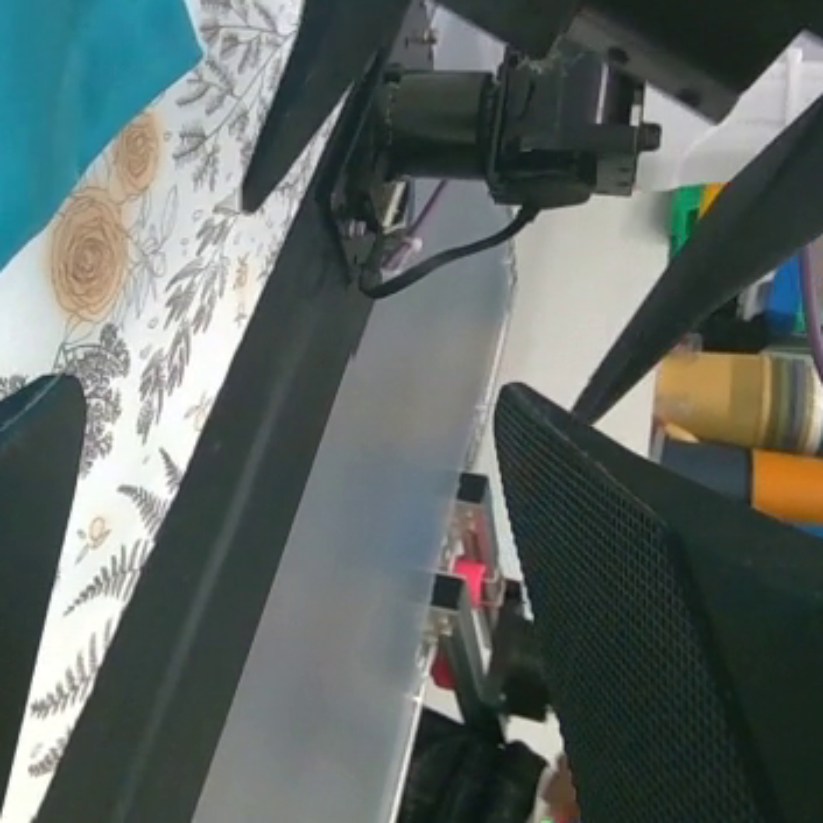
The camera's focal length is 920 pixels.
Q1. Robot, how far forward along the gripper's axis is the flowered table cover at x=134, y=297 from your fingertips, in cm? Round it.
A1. 11 centimeters

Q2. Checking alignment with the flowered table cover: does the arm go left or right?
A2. Left

